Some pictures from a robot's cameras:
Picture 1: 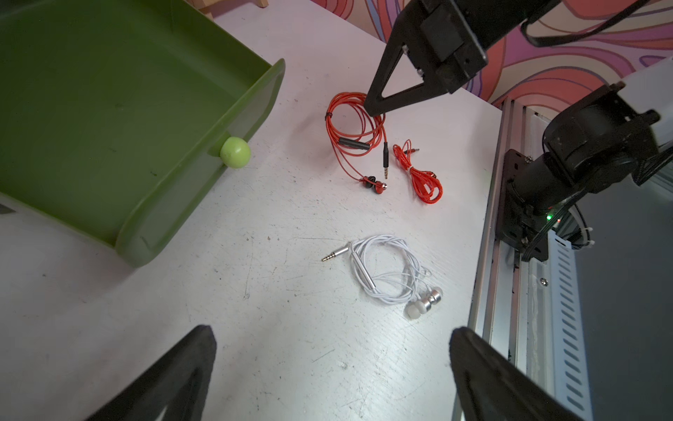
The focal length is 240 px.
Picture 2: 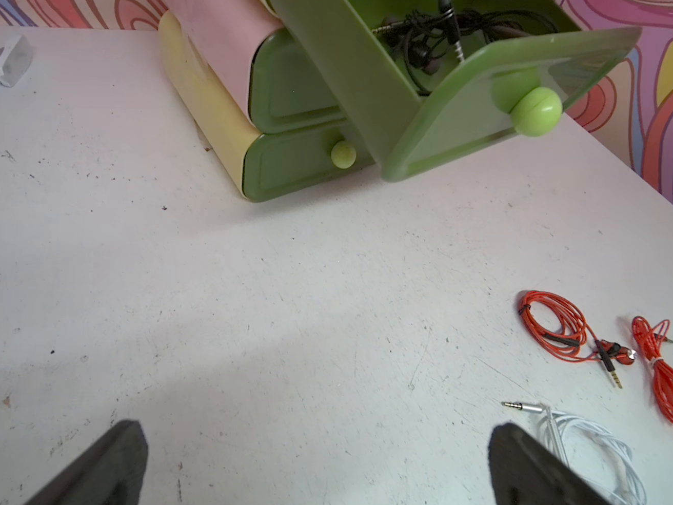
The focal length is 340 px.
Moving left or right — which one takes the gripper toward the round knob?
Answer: right
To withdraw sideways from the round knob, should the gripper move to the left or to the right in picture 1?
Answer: right
